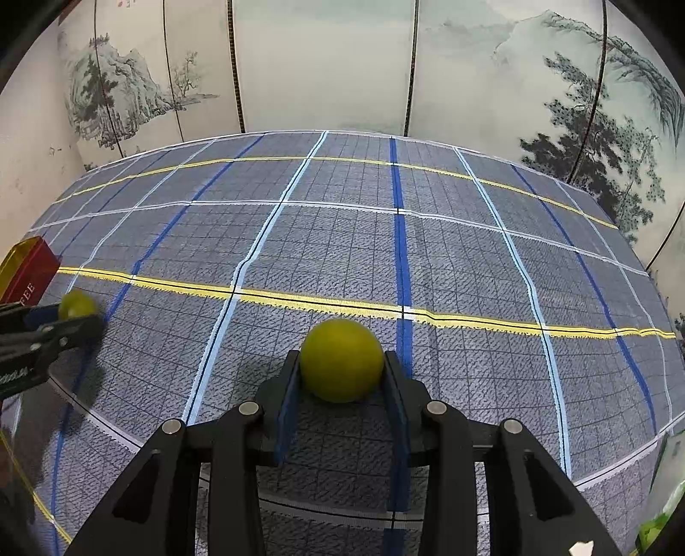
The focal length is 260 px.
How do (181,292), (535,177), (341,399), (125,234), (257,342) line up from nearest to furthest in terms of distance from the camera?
(341,399)
(257,342)
(181,292)
(125,234)
(535,177)

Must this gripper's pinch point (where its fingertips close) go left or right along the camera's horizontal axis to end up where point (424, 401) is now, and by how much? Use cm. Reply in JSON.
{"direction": "right", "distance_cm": 2.8}

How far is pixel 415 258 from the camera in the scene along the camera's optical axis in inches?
7.01

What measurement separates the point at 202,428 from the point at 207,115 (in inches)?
40.54

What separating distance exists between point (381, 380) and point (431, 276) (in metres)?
0.088

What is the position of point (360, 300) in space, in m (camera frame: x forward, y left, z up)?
(0.154, -0.012, -0.006)

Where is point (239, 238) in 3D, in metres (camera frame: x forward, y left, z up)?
(0.193, 0.079, 0.041)

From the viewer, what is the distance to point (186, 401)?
0.112 metres

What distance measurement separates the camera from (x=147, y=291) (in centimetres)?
15.7

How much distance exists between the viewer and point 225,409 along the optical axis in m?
0.111

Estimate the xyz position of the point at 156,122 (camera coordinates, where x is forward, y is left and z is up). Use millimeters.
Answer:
(802, 852, 782)

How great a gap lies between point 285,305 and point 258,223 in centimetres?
9.0

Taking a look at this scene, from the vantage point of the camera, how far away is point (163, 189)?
26.4 cm

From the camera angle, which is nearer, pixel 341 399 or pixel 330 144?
pixel 341 399

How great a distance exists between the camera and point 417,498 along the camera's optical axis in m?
0.084

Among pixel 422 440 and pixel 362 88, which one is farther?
pixel 362 88

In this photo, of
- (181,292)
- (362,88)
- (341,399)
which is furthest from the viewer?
(362,88)

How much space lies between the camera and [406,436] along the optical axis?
0.068 metres

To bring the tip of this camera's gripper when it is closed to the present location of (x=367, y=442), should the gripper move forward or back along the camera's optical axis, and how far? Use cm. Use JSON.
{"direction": "back", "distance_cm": 2.6}

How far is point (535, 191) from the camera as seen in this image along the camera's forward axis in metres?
0.278

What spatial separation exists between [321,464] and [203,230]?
0.200 meters

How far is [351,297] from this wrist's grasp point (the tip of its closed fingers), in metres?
0.042

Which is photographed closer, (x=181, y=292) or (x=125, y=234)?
(x=181, y=292)

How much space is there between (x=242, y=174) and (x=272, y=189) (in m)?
0.063

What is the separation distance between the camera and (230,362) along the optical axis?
0.128 metres

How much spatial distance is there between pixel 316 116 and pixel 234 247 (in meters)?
0.642

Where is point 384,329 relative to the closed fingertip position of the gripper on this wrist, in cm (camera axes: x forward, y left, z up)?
(1.3, -2.3, 1.5)
